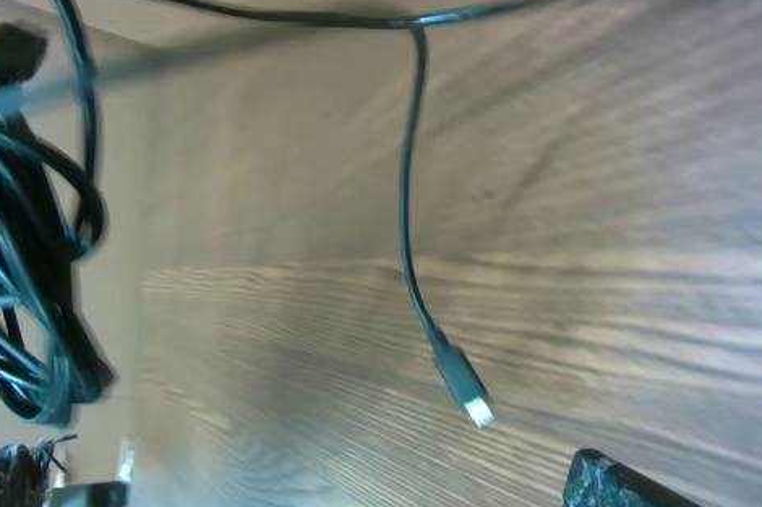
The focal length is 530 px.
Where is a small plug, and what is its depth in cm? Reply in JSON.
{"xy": [458, 373], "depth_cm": 27.9}
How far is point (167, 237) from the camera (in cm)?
82.2
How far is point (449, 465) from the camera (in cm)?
28.2
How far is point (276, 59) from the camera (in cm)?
51.3
